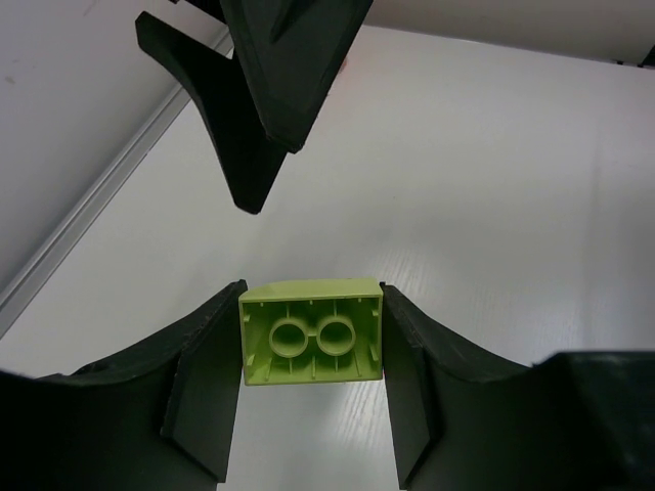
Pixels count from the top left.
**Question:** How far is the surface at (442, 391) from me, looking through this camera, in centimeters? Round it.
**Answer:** Roughly 7 cm from the viewpoint.

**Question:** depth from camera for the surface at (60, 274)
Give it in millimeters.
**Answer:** About 467 mm.

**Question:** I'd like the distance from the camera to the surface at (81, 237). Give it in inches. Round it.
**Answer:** It's roughly 20 in from the lens.

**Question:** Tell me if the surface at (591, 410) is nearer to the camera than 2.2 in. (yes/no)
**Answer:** yes

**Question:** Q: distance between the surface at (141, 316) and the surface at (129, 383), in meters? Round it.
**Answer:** Just about 0.41 m.

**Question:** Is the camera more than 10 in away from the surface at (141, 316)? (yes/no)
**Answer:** yes

